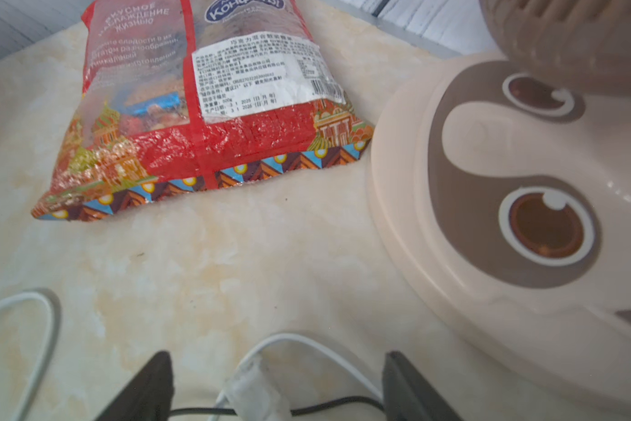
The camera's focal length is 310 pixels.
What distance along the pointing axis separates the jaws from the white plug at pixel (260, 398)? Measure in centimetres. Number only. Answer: 2.3
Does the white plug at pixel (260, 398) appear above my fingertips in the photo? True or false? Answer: false
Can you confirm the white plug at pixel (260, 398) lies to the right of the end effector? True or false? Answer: false
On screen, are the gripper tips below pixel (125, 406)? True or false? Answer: false
